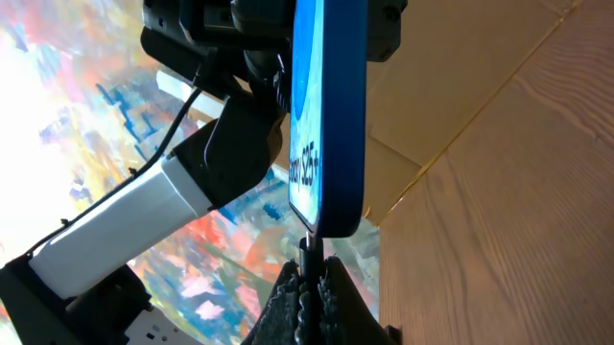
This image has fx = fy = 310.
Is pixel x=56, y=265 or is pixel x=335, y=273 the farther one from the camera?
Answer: pixel x=56, y=265
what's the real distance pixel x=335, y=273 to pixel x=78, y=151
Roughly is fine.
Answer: ~1171 mm
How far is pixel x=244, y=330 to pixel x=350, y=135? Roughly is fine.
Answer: ~1383 mm
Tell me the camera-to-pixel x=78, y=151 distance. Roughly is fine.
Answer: ~990 mm
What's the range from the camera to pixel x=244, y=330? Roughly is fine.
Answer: ~1251 mm
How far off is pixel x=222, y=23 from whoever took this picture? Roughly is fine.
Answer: ~141 mm
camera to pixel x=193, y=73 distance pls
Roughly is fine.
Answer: ~226 mm
